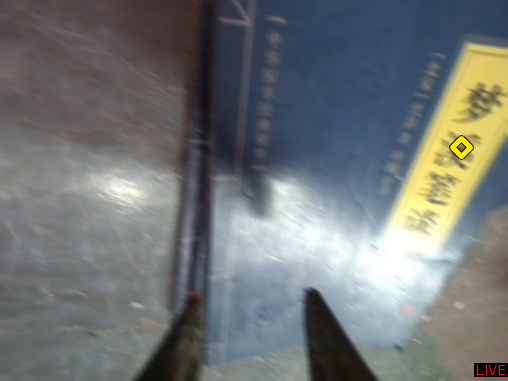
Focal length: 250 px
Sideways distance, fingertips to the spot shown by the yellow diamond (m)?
Looks like 0.087 meters to the right.

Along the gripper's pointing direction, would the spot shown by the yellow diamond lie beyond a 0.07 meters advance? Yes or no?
no

